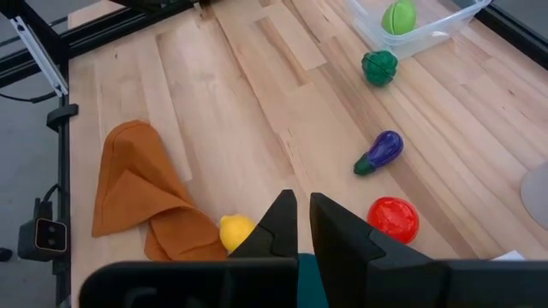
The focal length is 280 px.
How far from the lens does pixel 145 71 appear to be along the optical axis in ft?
1.79

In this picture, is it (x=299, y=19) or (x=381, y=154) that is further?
(x=299, y=19)

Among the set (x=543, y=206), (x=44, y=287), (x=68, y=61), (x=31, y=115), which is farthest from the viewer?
(x=68, y=61)

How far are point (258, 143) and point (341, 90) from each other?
157 mm

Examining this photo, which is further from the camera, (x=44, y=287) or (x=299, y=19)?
(x=299, y=19)

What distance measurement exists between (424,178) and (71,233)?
497mm

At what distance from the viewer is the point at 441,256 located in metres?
0.31

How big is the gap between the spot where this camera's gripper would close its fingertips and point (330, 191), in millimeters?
268

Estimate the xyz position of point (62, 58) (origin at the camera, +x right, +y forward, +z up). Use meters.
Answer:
(-0.457, 0.600, 0.213)

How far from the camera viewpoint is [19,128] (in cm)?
54.5

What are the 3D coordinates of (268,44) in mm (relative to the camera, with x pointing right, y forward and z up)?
(-6, 520, 209)

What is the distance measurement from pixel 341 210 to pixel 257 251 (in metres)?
0.04

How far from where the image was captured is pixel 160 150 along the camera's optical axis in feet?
1.39

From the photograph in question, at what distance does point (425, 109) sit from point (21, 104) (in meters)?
0.77

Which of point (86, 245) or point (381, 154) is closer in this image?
point (381, 154)

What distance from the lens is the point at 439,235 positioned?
0.32 m

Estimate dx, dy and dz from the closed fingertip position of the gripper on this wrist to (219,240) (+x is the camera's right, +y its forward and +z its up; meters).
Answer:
(-0.075, 0.233, -0.085)

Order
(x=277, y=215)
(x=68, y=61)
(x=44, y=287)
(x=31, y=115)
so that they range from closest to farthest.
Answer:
(x=277, y=215) → (x=44, y=287) → (x=31, y=115) → (x=68, y=61)

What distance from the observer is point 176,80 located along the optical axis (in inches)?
20.38

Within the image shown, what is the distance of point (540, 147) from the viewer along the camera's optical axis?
1.141ft

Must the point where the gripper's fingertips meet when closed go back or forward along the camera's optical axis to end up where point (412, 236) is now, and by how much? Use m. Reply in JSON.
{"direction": "forward", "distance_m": 0.182}

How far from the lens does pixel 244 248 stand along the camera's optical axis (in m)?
0.06

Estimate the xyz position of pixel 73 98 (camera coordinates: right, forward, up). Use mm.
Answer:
(-393, 545, 114)

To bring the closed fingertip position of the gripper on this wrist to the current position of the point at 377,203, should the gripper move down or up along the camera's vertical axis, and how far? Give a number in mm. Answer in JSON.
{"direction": "down", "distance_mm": 36}

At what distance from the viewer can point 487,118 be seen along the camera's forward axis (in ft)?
1.24

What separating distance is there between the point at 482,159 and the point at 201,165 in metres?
0.38
